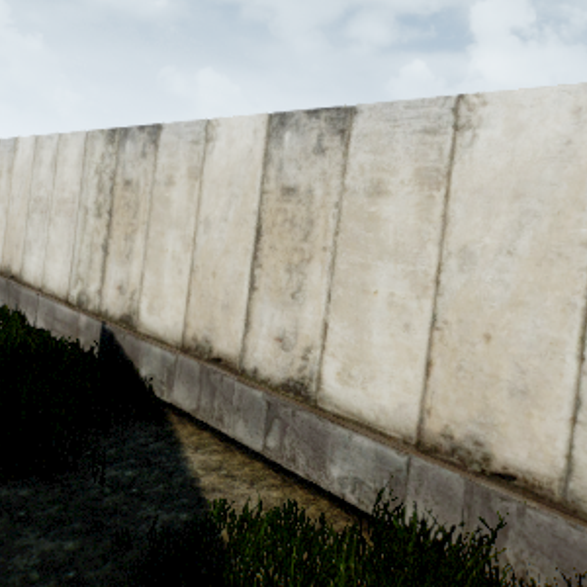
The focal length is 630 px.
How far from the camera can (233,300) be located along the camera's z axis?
7.24m

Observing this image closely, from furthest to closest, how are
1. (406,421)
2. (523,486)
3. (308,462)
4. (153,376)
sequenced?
(153,376) > (308,462) > (406,421) > (523,486)

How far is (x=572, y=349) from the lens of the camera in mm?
4370

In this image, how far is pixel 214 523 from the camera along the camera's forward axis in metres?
5.22

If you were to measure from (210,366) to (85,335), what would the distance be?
137 inches

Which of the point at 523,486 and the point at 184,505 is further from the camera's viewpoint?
the point at 184,505

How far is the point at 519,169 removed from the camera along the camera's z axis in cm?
465

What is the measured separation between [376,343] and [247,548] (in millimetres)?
2000

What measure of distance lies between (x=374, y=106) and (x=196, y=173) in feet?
9.73

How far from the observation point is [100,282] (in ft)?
32.2

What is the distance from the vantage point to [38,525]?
5.08 m

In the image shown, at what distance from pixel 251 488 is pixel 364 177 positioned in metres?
3.20

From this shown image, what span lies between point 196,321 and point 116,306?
2.15 meters

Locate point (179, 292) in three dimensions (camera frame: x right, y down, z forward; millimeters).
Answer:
(-1480, -33, 8111)

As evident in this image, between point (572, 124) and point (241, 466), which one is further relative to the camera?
point (241, 466)

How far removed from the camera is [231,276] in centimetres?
728

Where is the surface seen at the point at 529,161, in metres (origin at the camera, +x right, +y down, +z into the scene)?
(1.75, -0.99, 4.60)

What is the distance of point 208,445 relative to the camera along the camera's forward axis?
7.29m

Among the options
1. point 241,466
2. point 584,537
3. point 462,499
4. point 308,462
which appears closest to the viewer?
point 584,537

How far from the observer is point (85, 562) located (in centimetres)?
465

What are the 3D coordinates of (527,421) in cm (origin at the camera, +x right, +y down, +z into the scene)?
(168, 91, 461)

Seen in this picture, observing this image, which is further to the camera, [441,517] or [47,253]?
[47,253]

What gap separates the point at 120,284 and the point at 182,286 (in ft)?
5.64
